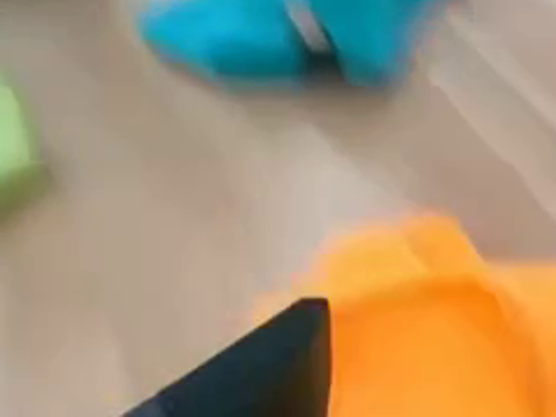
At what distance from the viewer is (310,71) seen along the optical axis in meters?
0.439

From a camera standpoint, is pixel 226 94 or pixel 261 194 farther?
pixel 226 94

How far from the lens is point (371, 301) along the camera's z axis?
26.2 cm

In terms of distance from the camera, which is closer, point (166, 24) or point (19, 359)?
point (19, 359)

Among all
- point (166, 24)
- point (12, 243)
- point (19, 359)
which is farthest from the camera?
point (166, 24)

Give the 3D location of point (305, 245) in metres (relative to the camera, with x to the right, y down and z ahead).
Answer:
(0.014, 0.017, 0.350)

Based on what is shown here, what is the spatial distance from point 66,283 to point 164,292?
54mm

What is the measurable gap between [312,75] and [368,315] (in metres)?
0.213

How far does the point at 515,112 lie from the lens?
36.6cm

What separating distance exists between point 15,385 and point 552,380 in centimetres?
23.3

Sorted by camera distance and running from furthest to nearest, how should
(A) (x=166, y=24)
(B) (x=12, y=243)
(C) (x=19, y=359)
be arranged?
(A) (x=166, y=24) > (B) (x=12, y=243) > (C) (x=19, y=359)

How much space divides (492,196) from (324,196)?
82 millimetres

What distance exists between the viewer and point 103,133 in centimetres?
46.6

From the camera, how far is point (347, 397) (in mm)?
249

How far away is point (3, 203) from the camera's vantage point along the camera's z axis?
1.457 ft

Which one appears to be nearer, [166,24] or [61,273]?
[61,273]

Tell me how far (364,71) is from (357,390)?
213 mm

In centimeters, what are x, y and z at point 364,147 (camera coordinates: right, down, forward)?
(4.5, -3.1, 38.5)

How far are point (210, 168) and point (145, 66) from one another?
125 mm

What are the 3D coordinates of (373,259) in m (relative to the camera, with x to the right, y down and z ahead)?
(0.036, 0.019, 0.279)

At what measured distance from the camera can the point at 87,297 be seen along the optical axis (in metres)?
0.375

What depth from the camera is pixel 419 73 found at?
1.350 feet

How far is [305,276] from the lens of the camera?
33.8cm
